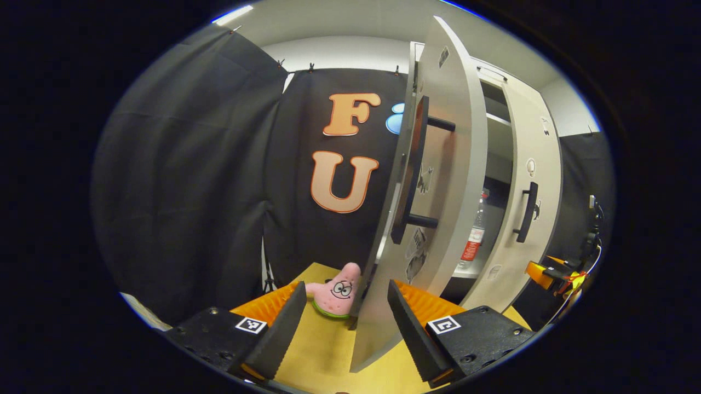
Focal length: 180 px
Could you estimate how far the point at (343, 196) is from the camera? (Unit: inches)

27.9 inches

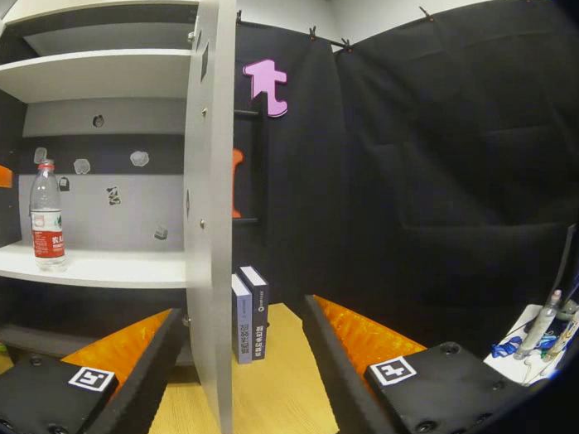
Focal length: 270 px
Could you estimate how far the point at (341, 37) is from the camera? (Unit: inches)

42.9 inches

